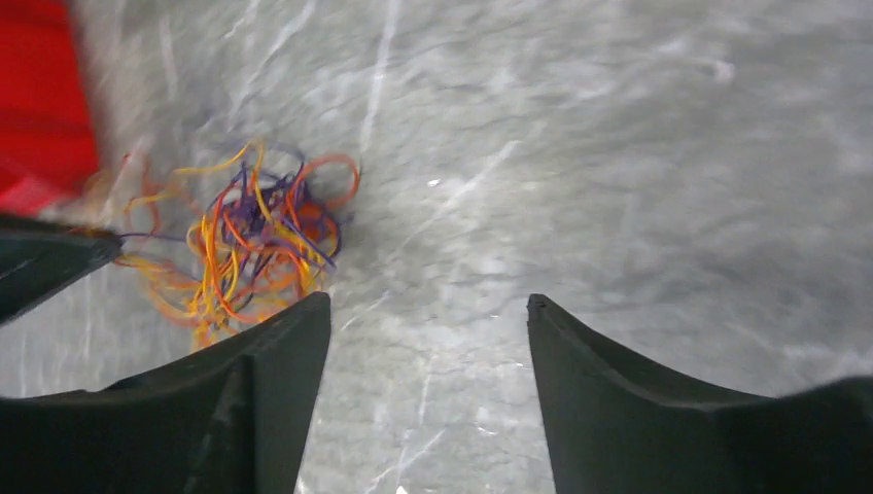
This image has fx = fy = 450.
In this image, the depth of the red bin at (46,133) is roughly 14 inches.
Horizontally, the red bin is offset from the gripper to the left.
